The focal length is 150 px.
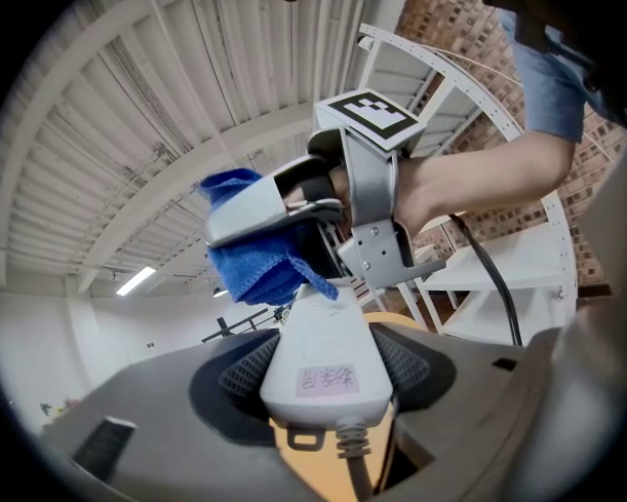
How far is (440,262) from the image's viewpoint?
0.333ft

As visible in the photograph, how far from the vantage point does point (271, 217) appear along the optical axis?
0.103m

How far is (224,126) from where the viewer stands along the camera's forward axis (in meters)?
1.306

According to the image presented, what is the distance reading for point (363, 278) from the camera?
0.355ft

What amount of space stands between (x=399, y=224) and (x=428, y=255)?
1.574 metres

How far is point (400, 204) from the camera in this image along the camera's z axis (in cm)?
11.3

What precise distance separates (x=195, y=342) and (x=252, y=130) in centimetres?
463.8

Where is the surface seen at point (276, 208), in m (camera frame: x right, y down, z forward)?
(-0.025, -0.029, 0.103)

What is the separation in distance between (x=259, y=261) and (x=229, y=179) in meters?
0.085

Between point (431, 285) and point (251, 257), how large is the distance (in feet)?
4.064

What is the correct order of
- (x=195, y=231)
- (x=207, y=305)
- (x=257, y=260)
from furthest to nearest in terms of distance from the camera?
1. (x=207, y=305)
2. (x=195, y=231)
3. (x=257, y=260)

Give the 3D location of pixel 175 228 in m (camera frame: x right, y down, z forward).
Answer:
(-2.390, -0.392, 2.189)

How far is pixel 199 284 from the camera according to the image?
12.819 feet

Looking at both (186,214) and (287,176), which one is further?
(186,214)

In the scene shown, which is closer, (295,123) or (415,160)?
(415,160)

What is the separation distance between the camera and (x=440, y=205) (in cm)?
10.8

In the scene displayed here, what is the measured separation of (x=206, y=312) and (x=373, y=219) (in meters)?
5.377

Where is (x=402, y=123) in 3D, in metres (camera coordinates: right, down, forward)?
(0.072, -0.104, 0.094)

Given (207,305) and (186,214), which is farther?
(207,305)

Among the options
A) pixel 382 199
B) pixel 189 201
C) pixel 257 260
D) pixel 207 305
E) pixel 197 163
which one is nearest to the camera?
pixel 382 199

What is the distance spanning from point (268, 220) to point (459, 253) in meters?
1.614

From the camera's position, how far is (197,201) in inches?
79.79

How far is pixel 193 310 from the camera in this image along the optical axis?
3594 millimetres
